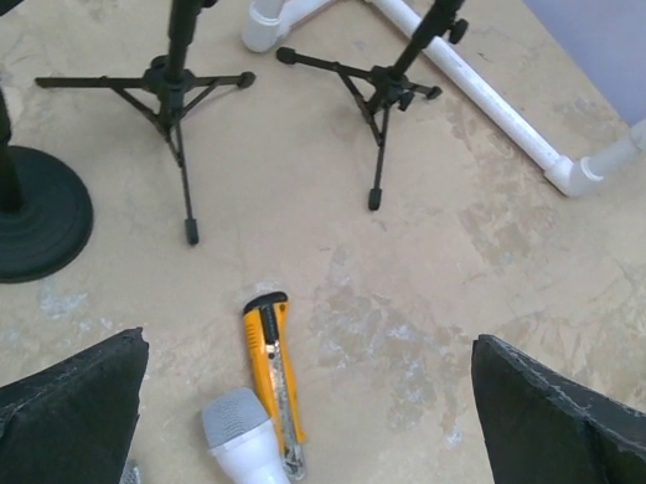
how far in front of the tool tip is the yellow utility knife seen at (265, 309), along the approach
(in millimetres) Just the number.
174
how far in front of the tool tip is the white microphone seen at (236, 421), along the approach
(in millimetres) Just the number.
77
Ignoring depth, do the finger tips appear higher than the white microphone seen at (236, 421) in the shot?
yes
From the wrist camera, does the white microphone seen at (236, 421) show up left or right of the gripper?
left
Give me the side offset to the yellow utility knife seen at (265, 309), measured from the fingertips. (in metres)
left 0.050
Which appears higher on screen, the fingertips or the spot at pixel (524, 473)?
the fingertips
